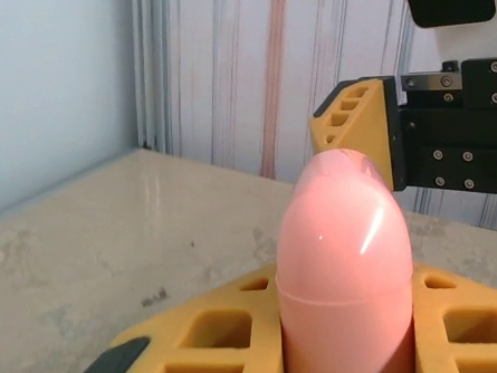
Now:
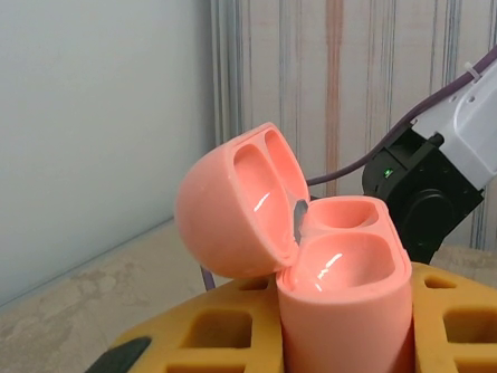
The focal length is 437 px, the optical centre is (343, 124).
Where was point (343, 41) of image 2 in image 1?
out of view
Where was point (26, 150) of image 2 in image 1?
out of view
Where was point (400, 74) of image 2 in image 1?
[353, 21]
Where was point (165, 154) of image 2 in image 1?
[72, 97]
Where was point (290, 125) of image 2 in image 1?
[225, 70]
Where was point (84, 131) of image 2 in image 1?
out of view
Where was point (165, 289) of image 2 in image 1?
[71, 265]
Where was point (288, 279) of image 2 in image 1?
moved
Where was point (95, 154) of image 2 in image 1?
out of view
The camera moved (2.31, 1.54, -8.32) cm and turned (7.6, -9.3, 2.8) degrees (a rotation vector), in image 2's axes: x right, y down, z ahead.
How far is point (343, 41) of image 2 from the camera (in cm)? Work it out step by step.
Same point in image 1: out of view, so can't triangulate
Estimated depth ~ 84.3 cm
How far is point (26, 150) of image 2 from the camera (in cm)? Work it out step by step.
Same point in image 1: out of view, so can't triangulate
Estimated depth ~ 64.7 cm
